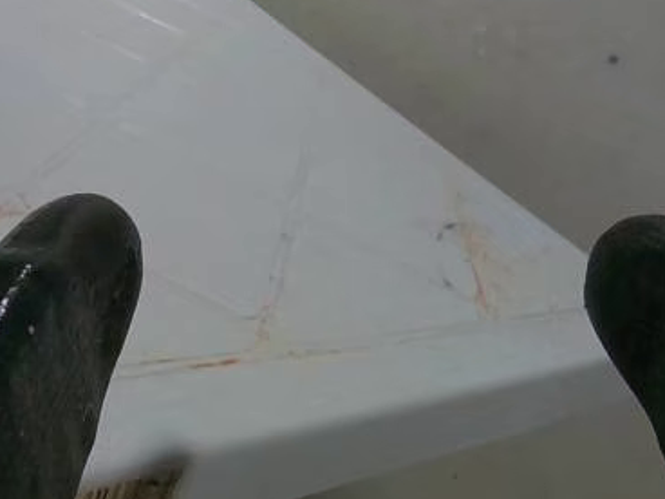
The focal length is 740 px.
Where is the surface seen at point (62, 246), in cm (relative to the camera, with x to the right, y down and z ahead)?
(-3.0, 0.0, 8.1)

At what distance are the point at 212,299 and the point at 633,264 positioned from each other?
0.20m

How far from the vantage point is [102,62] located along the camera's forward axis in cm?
43.4

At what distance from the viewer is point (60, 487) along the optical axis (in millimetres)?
80

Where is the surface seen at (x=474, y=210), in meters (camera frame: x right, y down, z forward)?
(0.086, -0.024, 0.448)

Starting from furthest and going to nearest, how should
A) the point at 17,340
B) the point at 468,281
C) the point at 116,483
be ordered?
the point at 468,281
the point at 116,483
the point at 17,340

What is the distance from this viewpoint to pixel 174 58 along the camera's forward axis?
1.608ft

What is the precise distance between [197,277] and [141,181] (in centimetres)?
7.1

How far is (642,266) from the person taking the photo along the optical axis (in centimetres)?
9.3

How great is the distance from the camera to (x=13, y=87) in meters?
0.36

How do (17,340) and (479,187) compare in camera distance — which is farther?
(479,187)

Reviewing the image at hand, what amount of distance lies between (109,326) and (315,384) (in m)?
0.17

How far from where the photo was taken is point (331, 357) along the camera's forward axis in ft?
0.89

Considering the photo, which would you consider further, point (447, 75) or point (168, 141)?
point (447, 75)

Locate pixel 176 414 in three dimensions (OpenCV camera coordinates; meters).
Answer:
(-0.046, 0.048, 0.218)

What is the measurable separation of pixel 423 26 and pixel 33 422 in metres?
0.77

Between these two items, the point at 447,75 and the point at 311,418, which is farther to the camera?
the point at 447,75

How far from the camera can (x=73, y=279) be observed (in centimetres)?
7.7

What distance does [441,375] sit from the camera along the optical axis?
0.29 m

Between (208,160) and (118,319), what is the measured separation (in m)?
0.28

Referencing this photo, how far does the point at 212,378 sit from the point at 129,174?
128 millimetres

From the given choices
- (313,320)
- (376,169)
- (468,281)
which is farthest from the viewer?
(376,169)

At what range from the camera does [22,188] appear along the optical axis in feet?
0.94
